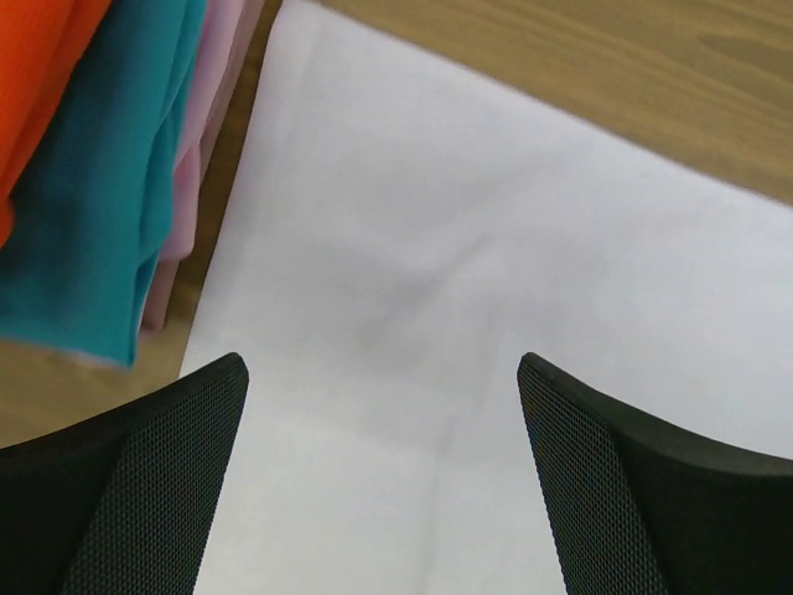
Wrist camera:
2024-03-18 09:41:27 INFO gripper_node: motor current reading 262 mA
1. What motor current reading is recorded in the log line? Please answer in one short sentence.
The recorded motor current reading is 262 mA.
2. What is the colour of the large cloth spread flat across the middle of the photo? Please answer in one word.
White
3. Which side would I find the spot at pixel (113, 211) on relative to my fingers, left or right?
left
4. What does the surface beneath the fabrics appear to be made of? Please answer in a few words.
Brown wood
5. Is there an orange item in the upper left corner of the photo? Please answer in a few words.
Yes, there is.
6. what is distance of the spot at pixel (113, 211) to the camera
approximately 15.3 centimetres
